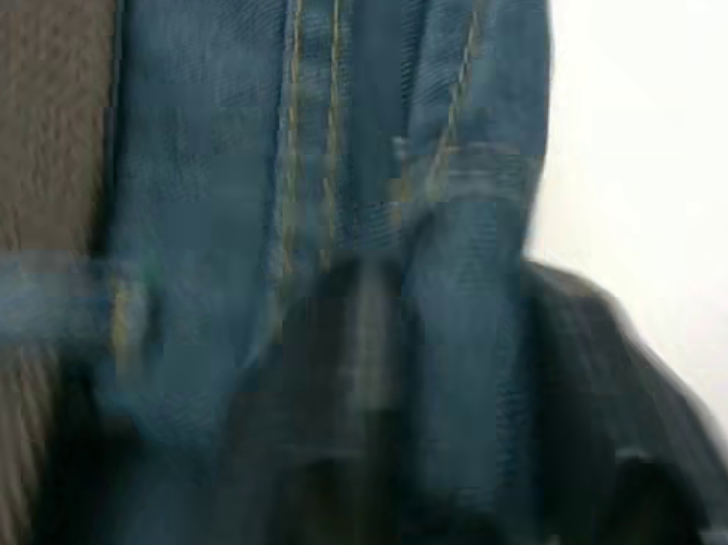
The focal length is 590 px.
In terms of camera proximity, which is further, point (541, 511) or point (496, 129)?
point (496, 129)

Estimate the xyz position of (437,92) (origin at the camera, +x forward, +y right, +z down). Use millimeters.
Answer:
(98, 13, -30)

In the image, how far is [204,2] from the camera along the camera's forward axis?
0.108 m

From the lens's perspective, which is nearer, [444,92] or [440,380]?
[440,380]

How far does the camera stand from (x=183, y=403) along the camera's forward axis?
0.084 m

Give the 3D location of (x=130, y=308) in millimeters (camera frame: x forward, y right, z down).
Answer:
(86, -34, 5)

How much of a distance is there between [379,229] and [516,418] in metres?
0.038

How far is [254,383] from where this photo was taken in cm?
6.3

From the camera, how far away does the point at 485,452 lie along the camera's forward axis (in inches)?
2.70

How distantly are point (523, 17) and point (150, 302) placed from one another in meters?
0.085

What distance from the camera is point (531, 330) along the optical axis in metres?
0.073

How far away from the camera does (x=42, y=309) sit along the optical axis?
82 mm

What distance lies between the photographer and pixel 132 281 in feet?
0.292

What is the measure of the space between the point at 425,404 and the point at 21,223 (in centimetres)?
6.6

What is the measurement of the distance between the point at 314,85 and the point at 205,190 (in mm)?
26

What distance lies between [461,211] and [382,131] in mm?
28

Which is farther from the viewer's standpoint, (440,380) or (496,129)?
(496,129)

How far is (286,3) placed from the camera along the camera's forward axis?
0.353 feet

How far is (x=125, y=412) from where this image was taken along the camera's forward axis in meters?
0.082

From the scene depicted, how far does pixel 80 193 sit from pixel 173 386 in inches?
1.33

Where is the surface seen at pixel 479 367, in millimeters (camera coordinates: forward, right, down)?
(71, 14, 12)
